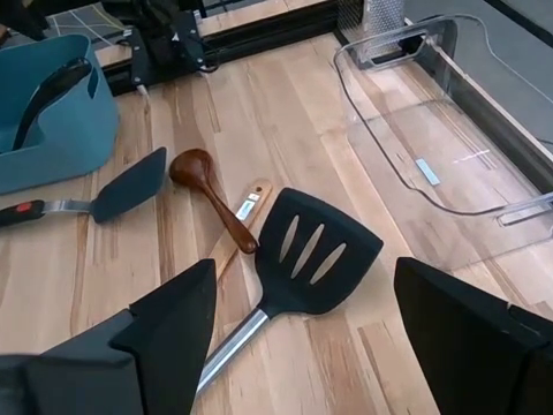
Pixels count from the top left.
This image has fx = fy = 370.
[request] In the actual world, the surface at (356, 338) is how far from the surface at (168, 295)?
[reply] ~284 millimetres
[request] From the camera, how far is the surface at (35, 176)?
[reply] 500 millimetres from the camera.
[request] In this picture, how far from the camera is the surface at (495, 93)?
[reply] Roughly 457 millimetres from the viewpoint.
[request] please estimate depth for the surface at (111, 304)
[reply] 390 millimetres, roughly.
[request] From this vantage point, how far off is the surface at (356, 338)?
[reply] 330 millimetres or so.
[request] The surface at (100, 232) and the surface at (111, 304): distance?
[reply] It comes to 104 millimetres.
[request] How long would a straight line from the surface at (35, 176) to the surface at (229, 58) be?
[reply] 361 millimetres
